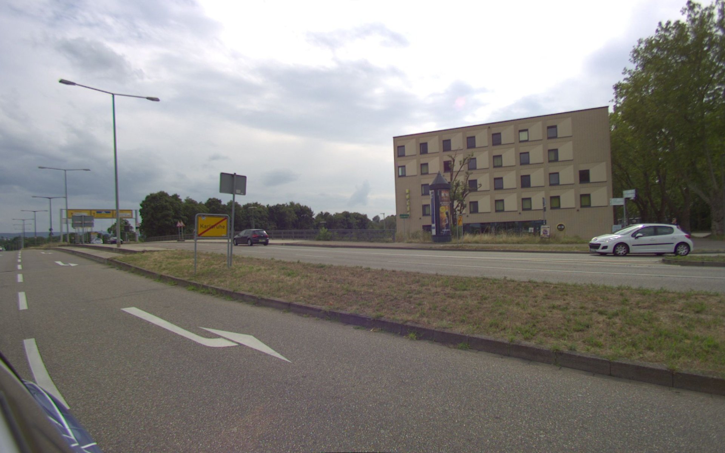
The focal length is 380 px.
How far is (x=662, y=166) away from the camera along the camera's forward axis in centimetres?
4489

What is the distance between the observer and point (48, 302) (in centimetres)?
815

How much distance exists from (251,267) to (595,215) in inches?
1734

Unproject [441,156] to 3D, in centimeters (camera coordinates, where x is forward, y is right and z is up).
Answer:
(5029, 1126, 896)

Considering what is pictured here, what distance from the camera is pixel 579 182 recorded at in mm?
43882

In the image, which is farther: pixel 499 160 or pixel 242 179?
pixel 499 160

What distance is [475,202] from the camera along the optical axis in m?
48.6

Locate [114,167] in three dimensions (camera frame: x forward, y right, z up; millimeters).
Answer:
(24833, -15987, 3697)

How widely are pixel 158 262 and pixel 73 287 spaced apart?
444 centimetres

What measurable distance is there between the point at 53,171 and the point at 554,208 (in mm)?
64765

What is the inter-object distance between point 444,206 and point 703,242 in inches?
595

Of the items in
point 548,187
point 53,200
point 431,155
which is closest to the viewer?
point 548,187

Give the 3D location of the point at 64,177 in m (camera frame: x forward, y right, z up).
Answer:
(51.23, -39.76, 6.26)

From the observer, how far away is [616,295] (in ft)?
18.8

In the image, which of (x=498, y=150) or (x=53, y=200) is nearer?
(x=498, y=150)

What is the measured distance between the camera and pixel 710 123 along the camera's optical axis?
121 ft

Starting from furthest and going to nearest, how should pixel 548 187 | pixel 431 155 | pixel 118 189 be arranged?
pixel 431 155
pixel 548 187
pixel 118 189

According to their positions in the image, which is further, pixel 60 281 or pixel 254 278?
pixel 60 281

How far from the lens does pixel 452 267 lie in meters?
12.1

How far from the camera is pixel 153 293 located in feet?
30.6

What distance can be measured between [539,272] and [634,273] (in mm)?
2258

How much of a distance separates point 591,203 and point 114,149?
154 feet

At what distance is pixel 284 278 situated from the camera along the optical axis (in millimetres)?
9414
